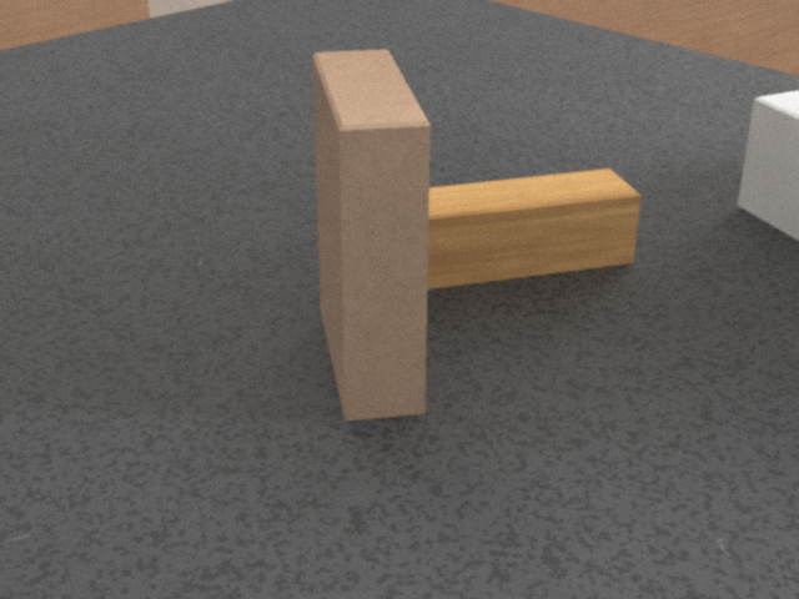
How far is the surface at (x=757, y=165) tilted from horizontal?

90 deg

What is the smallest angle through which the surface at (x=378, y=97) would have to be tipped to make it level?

0 deg

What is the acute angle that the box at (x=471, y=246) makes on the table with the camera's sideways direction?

16 deg

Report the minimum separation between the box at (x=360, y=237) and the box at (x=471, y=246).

0.5 centimetres

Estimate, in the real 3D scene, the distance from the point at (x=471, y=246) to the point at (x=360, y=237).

7.8 centimetres

